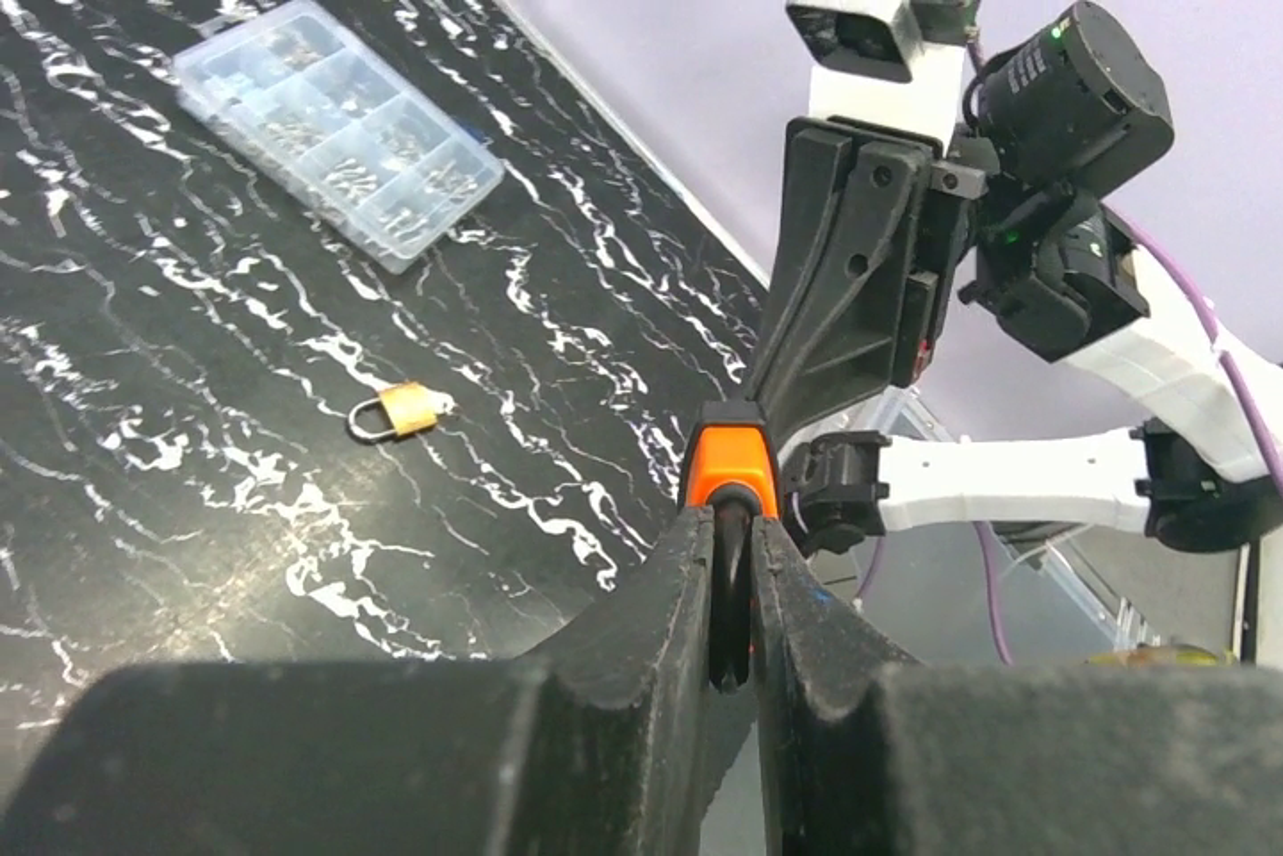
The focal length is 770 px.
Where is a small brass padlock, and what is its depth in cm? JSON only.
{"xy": [412, 405], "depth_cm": 56.6}
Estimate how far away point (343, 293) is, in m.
0.579
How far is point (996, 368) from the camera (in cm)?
85.1
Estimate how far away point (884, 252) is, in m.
0.287
